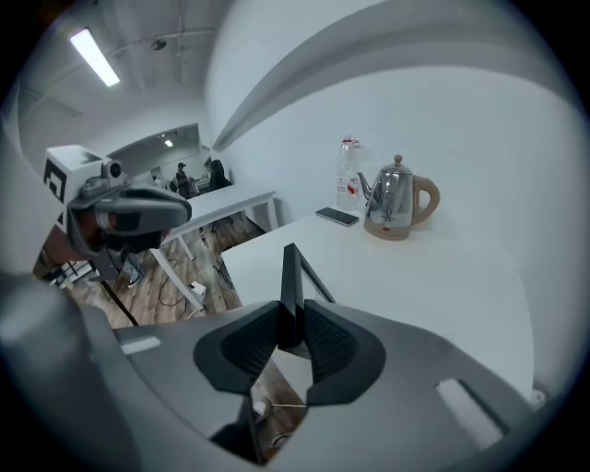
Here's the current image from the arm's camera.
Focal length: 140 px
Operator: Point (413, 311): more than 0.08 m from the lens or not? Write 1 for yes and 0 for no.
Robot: 1
